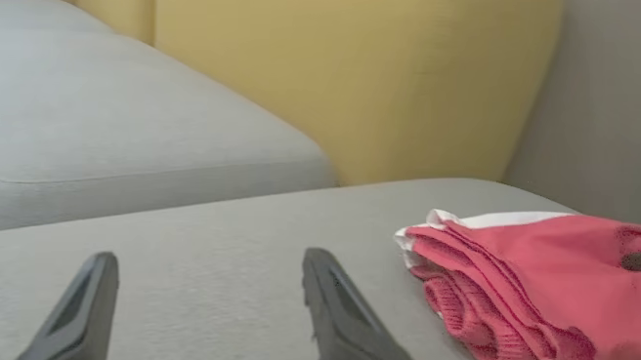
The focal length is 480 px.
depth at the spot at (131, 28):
168.1 cm.
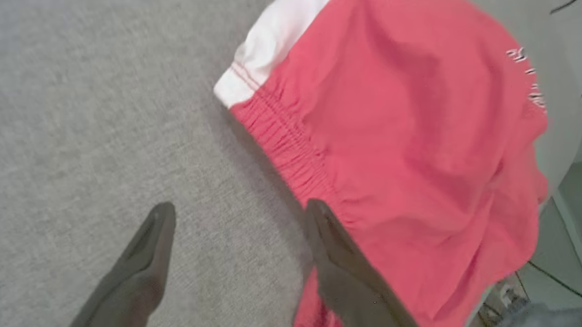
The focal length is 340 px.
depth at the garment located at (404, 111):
18.7 cm.
